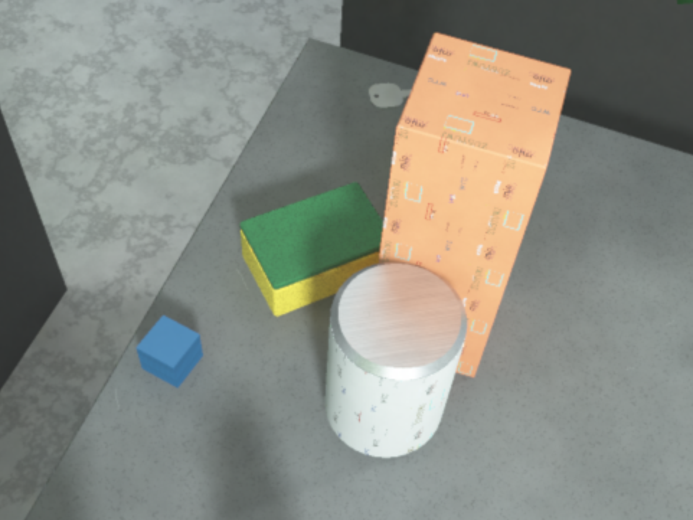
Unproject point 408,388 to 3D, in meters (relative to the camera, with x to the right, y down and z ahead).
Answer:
(0.033, 0.067, 0.479)

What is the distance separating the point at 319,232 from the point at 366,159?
0.367ft

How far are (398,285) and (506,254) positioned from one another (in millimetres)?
62

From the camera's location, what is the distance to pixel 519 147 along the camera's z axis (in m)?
0.426

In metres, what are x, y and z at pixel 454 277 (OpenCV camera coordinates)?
(0.061, 0.010, 0.510)

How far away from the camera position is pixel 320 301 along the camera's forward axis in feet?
2.035

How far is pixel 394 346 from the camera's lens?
477mm

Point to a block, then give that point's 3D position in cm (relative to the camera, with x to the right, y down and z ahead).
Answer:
[170,352], at (-10.5, 5.6, 56.3)

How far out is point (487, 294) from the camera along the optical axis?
0.514 m

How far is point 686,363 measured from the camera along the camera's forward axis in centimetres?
60.5

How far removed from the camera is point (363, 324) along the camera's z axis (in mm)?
483

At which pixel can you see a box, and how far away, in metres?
(470, 172), 0.438 metres

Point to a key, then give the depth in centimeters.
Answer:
[386, 95], 73.0 centimeters

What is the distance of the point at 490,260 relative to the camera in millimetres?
488

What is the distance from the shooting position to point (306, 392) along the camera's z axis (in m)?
0.581

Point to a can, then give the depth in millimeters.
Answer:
(392, 357), 473 millimeters
